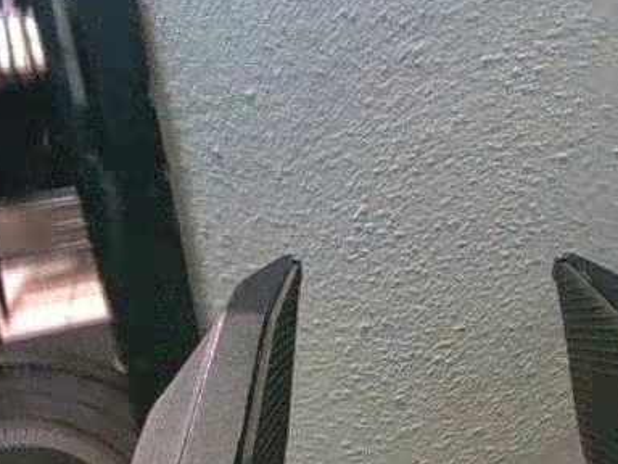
From the surface at (441, 2) to the surface at (319, 231) it is 97 millimetres.
From the look of it, the surface at (522, 169) is 263 millimetres from the camera.
Looking at the surface at (319, 231) and the surface at (181, 34), the one further back is the surface at (319, 231).
The surface at (338, 294) sits 265 millimetres from the camera.
From where the picture was taken, the surface at (306, 5) is about 224 millimetres away.
The surface at (441, 2) has a depth from the camera of 234 millimetres.
